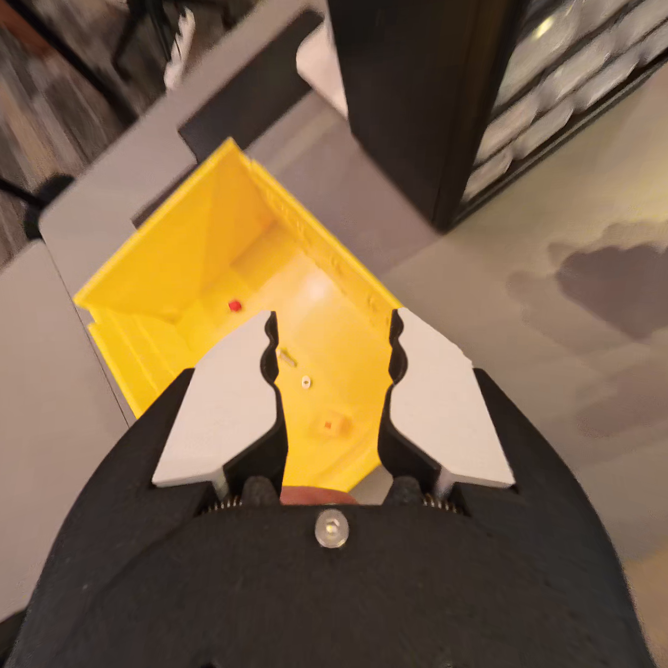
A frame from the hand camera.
Range to the black drawer cabinet at pixel 405,119? Roughly 0.216 m from the viewpoint.
Is it the case that the yellow bin at pixel 174,260 is closer to the camera than the dark slab at pixel 249,94? (yes/no) yes
Is the spot at 117,95 or the spot at 197,456 the nearer one? Looks like the spot at 197,456.
At what distance from the camera does the spot at 225,354 appear? About 0.096 m.
Could you work out the distance between the black drawer cabinet at pixel 405,119 and the dark slab at pixel 249,94? 0.296 m or so.
please estimate depth for the spot at 2,261 1.485 m or so.
Which has the lower depth value, the spot at 64,323 or the spot at 295,587? The spot at 295,587 is nearer the lens.
distance from camera to the spot at 102,15? Approximately 1.613 m.
